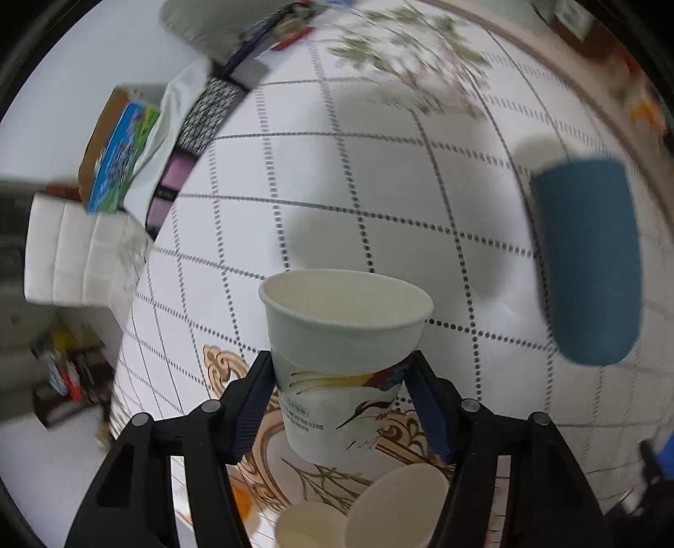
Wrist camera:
Looking at this photo, what's the depth of the spot at (522,146) (m)?
Approximately 0.146 meters.
Report the depth value at the white paper cup at pixel (343,358). In m, please.
Approximately 0.081 meters.
please estimate depth for the spot at (384,184)
In m, please.
Approximately 0.186 meters.
Tell me the distance from the viewpoint to the white tablecloth at pixel (337,177). In m, please.
Approximately 0.195 meters.
